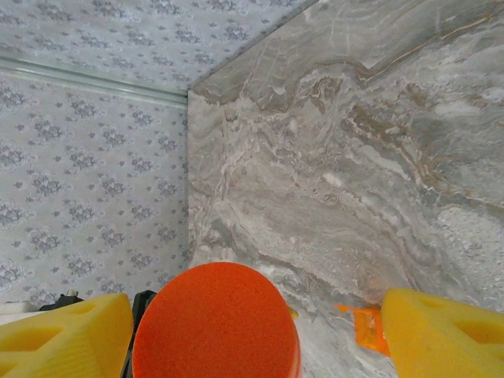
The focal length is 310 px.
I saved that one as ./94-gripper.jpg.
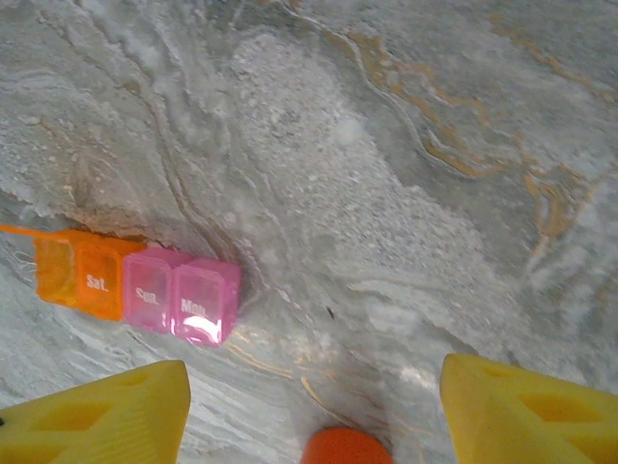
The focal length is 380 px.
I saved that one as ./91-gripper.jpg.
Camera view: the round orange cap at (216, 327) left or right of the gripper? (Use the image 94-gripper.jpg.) left
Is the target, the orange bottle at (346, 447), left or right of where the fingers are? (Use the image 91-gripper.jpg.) right
